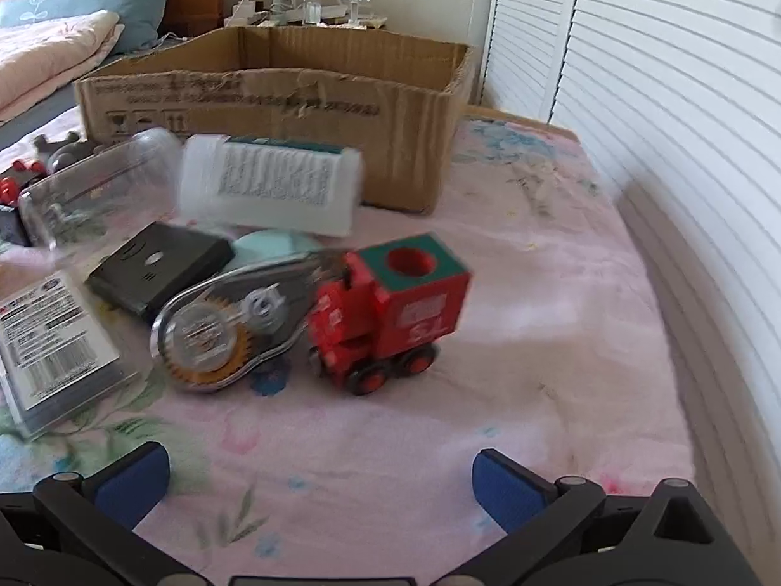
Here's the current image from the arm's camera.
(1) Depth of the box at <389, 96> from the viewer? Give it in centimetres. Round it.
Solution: 22 centimetres.
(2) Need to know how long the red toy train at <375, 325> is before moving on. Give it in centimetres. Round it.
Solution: 6 centimetres.
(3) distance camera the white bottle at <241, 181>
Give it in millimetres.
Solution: 204 millimetres.
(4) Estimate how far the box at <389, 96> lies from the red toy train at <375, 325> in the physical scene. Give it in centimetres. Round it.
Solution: 14 centimetres.
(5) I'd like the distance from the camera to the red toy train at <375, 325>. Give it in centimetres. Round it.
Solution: 16 centimetres.
